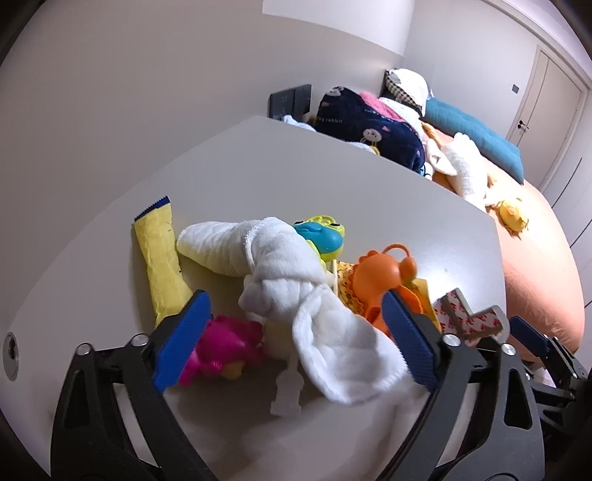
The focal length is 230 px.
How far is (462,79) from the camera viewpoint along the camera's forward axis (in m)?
1.587

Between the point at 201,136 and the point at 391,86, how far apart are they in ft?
5.282

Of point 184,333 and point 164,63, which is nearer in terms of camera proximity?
point 184,333

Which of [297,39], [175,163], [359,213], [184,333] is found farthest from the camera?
[297,39]

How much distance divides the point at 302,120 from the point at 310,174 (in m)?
0.352

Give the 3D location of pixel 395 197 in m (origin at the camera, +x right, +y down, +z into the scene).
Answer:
(0.130, -0.051, 0.279)

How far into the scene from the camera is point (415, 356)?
7.1cm

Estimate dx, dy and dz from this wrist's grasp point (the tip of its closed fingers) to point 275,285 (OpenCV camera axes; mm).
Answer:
(-10, -11, -23)

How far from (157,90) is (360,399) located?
0.349 meters

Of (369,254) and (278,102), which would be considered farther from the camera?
(278,102)

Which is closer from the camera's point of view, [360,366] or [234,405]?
[360,366]

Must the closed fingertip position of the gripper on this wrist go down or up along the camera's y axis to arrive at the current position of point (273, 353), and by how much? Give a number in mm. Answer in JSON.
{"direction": "down", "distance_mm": 38}

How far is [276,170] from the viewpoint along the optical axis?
289 millimetres

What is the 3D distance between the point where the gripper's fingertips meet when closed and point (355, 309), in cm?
5.2

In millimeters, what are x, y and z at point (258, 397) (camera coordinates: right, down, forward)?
(-26, 111, 127)

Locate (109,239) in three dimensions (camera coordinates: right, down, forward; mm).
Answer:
(-209, 4, 191)

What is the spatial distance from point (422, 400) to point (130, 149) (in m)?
0.402

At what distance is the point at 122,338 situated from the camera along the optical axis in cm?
13.3

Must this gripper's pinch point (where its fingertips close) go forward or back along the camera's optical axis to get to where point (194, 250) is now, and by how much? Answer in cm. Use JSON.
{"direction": "forward", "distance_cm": 4.8}

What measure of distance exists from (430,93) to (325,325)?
2.198 m

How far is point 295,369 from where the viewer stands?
122 millimetres

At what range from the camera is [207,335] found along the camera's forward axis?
11.9cm

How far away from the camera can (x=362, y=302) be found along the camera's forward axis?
0.504 feet

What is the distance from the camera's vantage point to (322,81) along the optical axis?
0.564 meters

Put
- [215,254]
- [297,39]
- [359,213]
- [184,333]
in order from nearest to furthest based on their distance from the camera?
[184,333], [215,254], [359,213], [297,39]

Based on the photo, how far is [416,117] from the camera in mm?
1218

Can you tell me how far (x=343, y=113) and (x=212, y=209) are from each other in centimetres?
43.7
